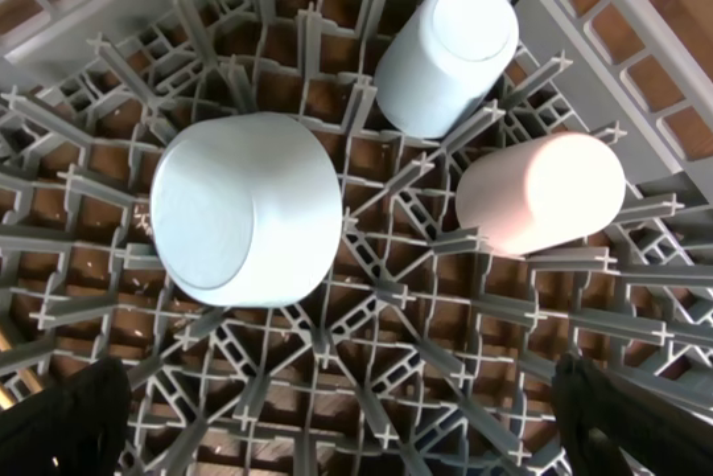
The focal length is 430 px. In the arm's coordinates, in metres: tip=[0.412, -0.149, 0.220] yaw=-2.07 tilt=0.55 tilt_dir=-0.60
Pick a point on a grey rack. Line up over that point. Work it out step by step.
Grey rack: at (33, 173)
Going straight down, the gripper lands at: (314, 319)
Gap right in the image ≈ -0.203 m
Gap up in the image ≈ 0.102 m
Image right, in the arm's axes = (cos(yaw), sin(yaw)) = (cos(-2.07), sin(-2.07)) = (-0.479, -0.878)
Image up, in the arm's axes = (-sin(yaw), cos(yaw)) = (0.878, -0.479)
Move = gap right × image right + gap up × image up = -0.203 × (-0.479, -0.878) + 0.102 × (0.878, -0.479) = (0.187, 0.129) m
Goal = tip + move = (0.412, -0.149) + (0.187, 0.129) = (0.599, -0.020) m
Length of the move = √(0.187² + 0.129²) = 0.227 m
Lined up before moving (within 0.02 m)? 0.227 ≥ 0.02, so no
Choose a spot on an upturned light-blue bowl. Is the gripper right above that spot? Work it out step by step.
Upturned light-blue bowl: at (246, 209)
Going straight down, the gripper lands at: (314, 319)
Gap right in the image ≈ -0.035 m
Gap up in the image ≈ 0.060 m
Image right, in the arm's axes = (cos(yaw), sin(yaw)) = (cos(-2.07), sin(-2.07)) = (-0.479, -0.878)
Image up, in the arm's axes = (-sin(yaw), cos(yaw)) = (0.878, -0.479)
Move = gap right × image right + gap up × image up = -0.035 × (-0.479, -0.878) + 0.060 × (0.878, -0.479) = (0.069, 0.002) m
Goal = tip + move = (0.412, -0.149) + (0.069, 0.002) = (0.481, -0.147) m
Length of the move = √(0.069² + 0.002²) = 0.069 m
Lined up (within 0.02 m)? 0.069 ≥ 0.02, so no
